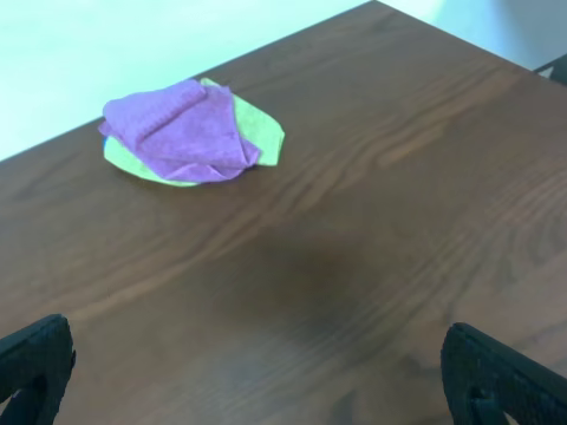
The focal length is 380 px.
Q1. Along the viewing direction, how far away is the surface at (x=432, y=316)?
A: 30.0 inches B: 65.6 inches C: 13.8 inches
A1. C

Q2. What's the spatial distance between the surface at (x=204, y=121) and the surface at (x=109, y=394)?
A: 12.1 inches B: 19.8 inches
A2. A

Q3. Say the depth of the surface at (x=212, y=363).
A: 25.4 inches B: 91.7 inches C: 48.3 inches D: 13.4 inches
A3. D

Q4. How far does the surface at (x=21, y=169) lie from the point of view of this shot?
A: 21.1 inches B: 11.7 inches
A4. A

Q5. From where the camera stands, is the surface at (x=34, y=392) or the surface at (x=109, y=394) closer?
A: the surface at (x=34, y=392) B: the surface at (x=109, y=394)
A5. A

